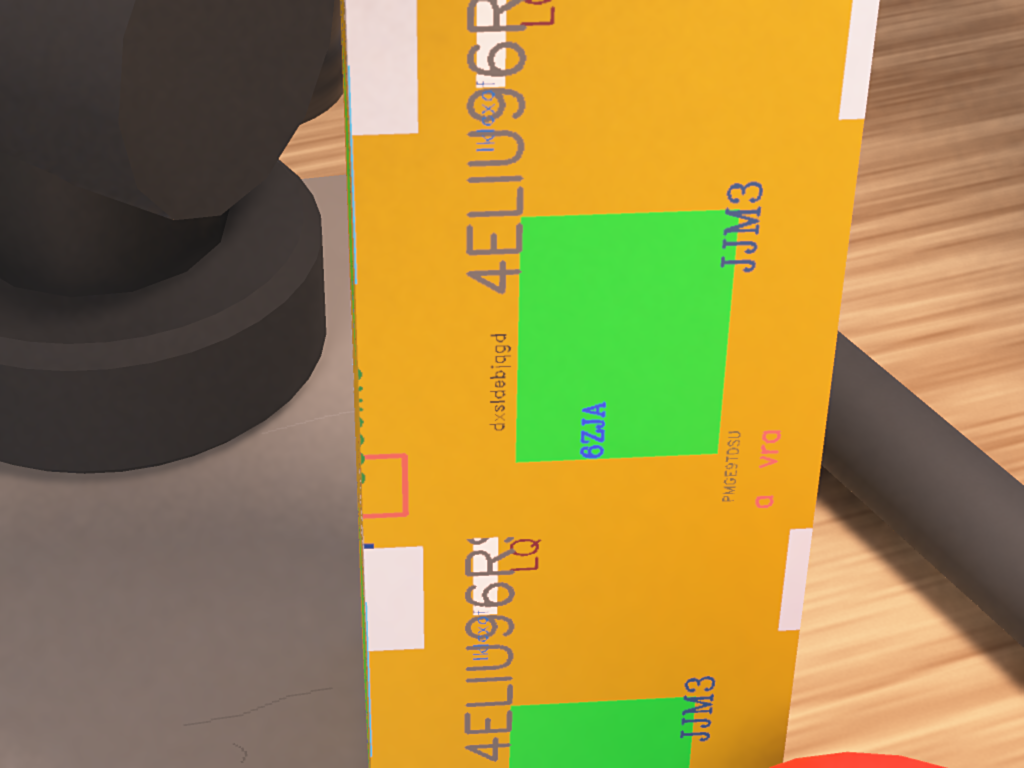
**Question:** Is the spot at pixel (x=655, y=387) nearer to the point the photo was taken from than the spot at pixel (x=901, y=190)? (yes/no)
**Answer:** yes

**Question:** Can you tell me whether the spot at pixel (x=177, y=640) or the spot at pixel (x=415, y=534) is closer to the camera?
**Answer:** the spot at pixel (x=415, y=534)

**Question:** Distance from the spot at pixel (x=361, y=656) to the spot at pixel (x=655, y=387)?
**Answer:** about 139 mm

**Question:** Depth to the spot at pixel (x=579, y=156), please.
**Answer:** about 311 mm

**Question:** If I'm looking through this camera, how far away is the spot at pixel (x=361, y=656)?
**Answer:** about 454 mm

